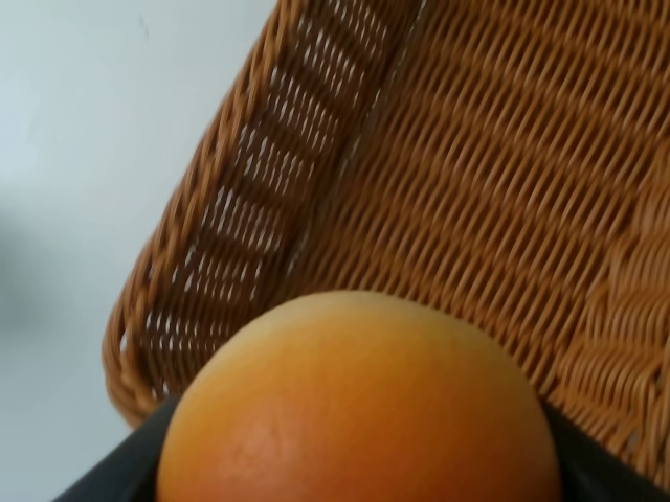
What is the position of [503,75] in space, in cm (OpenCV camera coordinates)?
(7.5, -8.0, 28.9)

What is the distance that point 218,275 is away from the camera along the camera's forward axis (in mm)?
268

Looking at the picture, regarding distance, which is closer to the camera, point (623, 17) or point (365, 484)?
point (365, 484)

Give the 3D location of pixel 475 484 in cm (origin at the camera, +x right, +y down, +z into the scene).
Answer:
(1.7, 2.9, 8.1)

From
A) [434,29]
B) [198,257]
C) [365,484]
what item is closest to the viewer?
[365,484]

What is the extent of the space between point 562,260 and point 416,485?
8.49 inches

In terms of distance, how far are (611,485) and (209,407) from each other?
55 millimetres

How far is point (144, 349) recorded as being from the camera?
0.245m

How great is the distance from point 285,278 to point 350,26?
114 mm

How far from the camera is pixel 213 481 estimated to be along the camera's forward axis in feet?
0.272

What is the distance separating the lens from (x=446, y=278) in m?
0.281

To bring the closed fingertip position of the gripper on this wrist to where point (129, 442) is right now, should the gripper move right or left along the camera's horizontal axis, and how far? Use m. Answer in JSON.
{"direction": "left", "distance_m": 0.034}

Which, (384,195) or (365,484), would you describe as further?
(384,195)

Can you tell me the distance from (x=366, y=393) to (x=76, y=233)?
0.265 m

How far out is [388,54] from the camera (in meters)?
0.295

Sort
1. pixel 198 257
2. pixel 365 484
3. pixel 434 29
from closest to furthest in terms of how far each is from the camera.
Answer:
1. pixel 365 484
2. pixel 198 257
3. pixel 434 29

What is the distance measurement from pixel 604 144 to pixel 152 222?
211mm

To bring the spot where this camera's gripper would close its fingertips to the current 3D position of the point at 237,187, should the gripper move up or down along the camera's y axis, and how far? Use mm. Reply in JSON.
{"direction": "up", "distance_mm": 56}

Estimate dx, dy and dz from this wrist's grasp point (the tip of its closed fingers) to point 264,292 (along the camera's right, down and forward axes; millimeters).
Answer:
(-36, -12, 169)

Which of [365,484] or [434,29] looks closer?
[365,484]

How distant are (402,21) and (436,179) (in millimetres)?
75

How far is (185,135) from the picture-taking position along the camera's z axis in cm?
31.5

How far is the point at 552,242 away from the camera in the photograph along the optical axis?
27.6 cm

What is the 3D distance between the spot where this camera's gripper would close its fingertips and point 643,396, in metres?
0.148

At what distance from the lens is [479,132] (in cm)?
28.7

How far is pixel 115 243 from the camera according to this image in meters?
0.310

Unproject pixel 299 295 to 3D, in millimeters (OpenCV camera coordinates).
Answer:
(-17, 20, 287)
